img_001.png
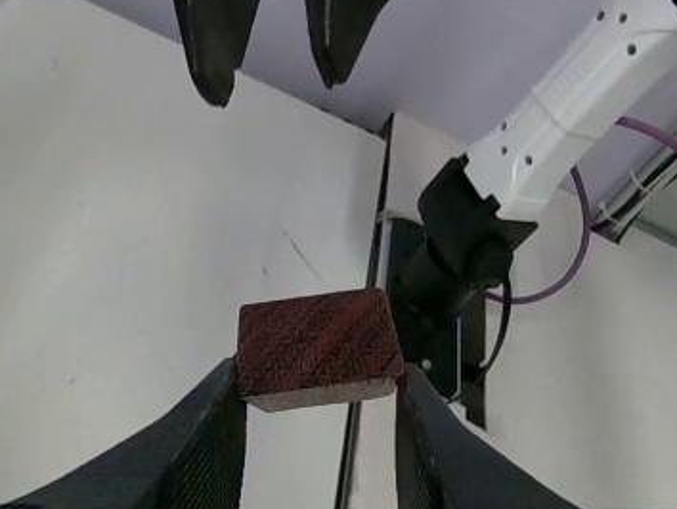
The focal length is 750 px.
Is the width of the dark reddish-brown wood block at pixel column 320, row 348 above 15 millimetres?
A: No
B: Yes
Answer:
B
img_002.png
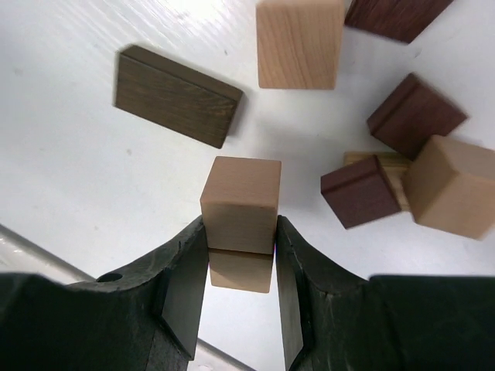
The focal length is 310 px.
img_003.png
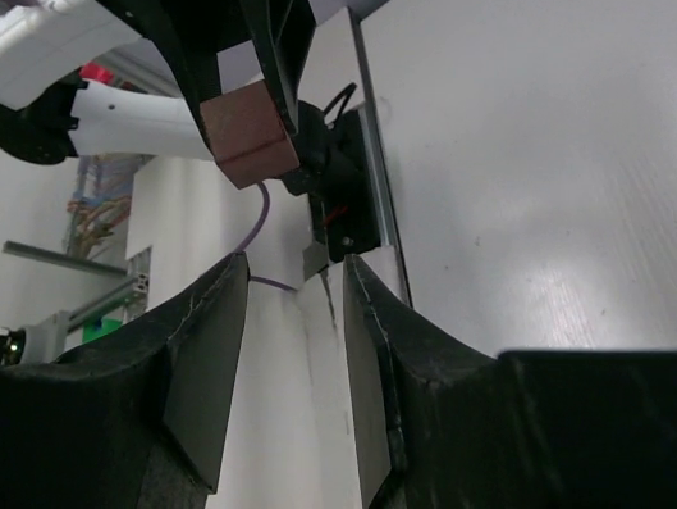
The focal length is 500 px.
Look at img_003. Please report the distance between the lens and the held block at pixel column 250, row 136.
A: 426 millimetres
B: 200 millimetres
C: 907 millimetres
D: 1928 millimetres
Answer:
B
